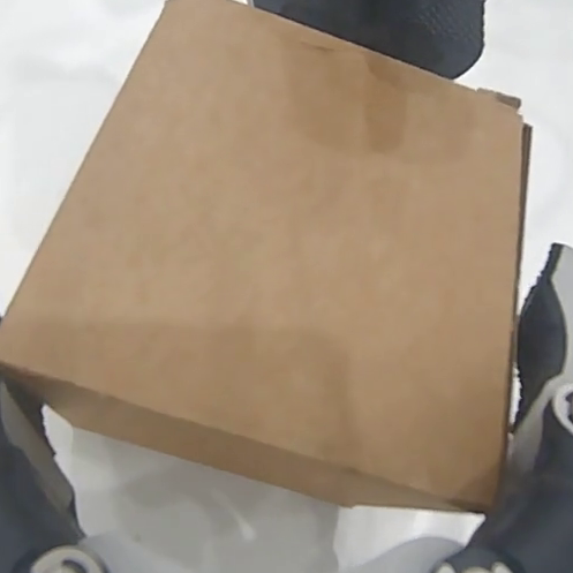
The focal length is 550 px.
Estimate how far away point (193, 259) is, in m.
0.089
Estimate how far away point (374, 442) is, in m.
0.082
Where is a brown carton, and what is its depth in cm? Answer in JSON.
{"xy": [270, 279], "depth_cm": 8.9}
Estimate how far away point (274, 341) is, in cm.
8.5
